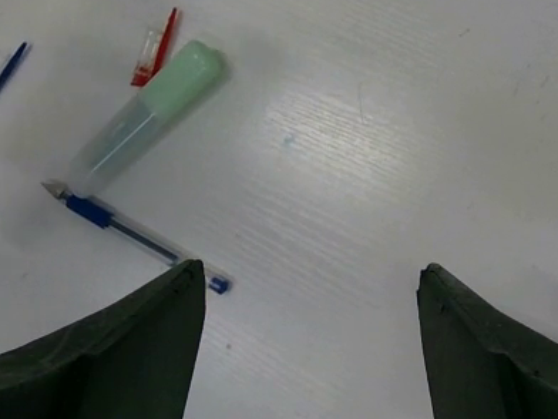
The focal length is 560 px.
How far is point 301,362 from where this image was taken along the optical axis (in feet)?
0.999

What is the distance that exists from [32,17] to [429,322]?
1.105ft

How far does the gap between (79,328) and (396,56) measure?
22.8 centimetres

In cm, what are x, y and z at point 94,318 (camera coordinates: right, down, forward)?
(-3.4, 2.0, 10.6)

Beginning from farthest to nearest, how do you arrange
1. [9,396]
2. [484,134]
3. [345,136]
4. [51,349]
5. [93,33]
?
[93,33] > [345,136] > [484,134] > [51,349] > [9,396]

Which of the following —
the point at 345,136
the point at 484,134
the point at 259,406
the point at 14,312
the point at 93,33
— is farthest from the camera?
the point at 14,312

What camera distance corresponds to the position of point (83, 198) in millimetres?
347

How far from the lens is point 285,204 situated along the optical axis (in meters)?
0.306

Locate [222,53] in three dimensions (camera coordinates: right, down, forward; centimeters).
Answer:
(-3.1, -8.8, 31.8)

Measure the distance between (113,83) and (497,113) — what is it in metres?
0.222

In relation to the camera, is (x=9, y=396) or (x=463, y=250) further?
(x=463, y=250)

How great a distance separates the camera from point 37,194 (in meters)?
0.365

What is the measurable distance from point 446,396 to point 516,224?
17.9 cm

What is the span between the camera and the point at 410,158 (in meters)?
0.281

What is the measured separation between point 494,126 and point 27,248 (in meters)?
0.291

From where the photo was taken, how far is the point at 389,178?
28.5cm

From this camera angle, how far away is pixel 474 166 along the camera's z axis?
0.270m

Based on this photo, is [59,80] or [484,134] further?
[59,80]

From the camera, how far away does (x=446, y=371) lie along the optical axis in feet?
0.351

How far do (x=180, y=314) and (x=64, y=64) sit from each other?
0.907ft

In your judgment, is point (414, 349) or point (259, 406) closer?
point (414, 349)

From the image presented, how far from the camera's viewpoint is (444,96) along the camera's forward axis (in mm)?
275

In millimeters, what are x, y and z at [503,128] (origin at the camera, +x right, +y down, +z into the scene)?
(110, -39, 265)
